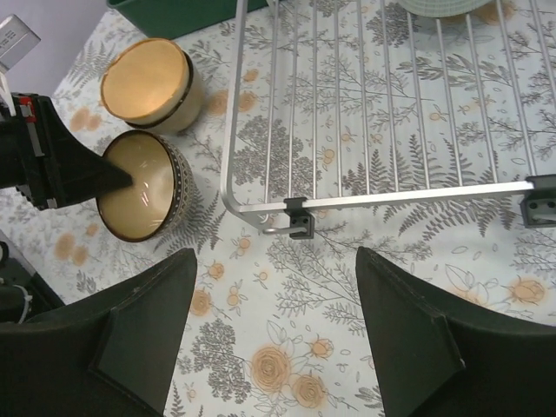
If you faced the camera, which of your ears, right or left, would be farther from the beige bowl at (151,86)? Left.
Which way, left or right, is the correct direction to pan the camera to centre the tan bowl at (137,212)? Left.
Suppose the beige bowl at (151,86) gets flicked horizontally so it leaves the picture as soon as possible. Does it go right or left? Left.
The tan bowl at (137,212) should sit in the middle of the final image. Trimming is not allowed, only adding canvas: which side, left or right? Left.
